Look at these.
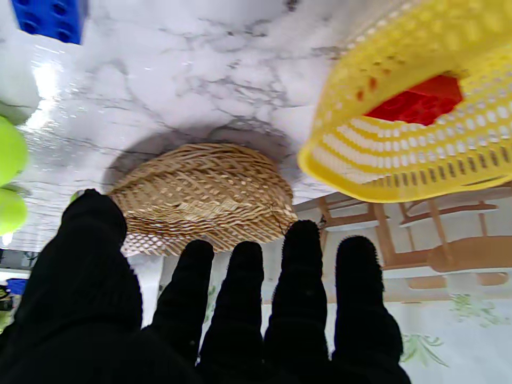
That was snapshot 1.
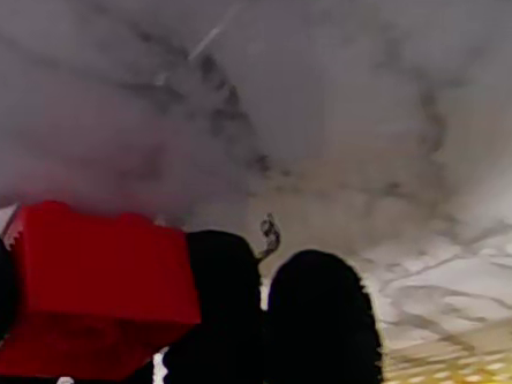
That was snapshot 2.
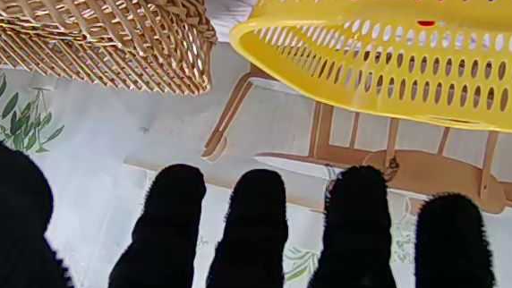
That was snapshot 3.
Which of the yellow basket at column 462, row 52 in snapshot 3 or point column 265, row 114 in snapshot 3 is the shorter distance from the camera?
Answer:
the yellow basket at column 462, row 52 in snapshot 3
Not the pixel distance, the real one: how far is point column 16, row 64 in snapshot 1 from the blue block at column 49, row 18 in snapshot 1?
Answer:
Estimated: 8 centimeters.
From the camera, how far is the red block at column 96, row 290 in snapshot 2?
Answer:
That's 10 centimeters.
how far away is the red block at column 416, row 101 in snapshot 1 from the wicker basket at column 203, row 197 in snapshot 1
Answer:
Just about 18 centimeters.
